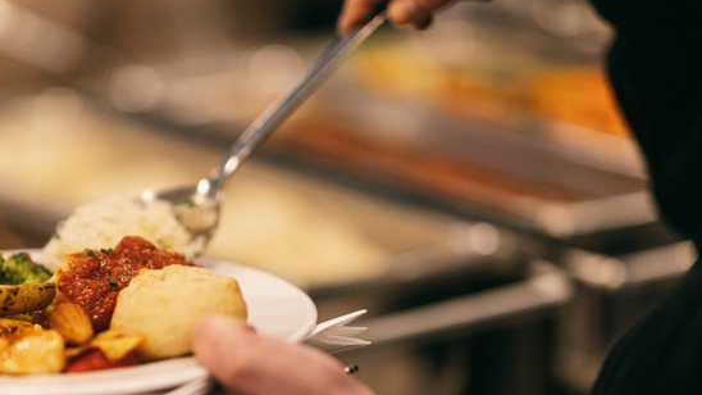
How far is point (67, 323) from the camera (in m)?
0.946
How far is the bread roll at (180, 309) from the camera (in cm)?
93.6
